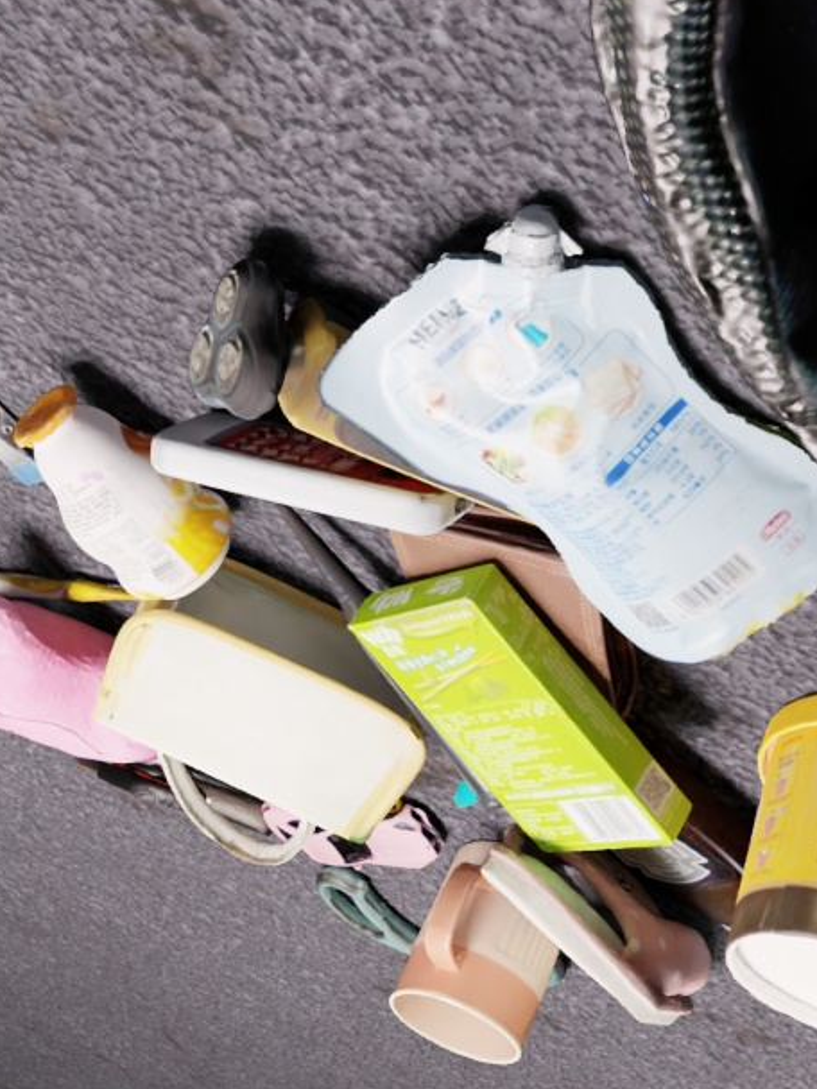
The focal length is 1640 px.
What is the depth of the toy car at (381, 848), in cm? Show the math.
Opposite edges: (268, 830), (446, 830)
True span across the view ≈ 11.0 cm
Span in the image = 446 − 268 = 178 px
Distance from the camera = focal length × true span ÷ span in the image = 1640 × 11.0 ÷ 178 = 101.3 cm
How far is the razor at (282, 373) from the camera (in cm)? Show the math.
Opposite edges: (214, 294), (522, 519)
True span across the view ≈ 14.7 cm
Span in the image = √((522 − 214)² + (519 − 294)²) = 381 px
Distance from the camera = focal length × true span ÷ span in the image = 1640 × 14.7 ÷ 381 = 63.3 cm
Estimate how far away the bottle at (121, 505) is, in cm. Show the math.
Opposite edges: (20, 417), (212, 576)
True span across the view ≈ 11.5 cm
Span in the image = √((212 − 20)² + (576 − 417)²) = 249 px
Distance from the camera = focal length × true span ÷ span in the image = 1640 × 11.5 ÷ 249 = 75.7 cm
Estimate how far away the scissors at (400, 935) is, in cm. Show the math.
Opposite edges: (315, 876), (559, 981)
True span across the view ≈ 18.0 cm
Span in the image = √((559 − 315)² + (981 − 876)²) = 266 px
Distance from the camera = focal length × true span ÷ span in the image = 1640 × 18.0 ÷ 266 = 111.0 cm
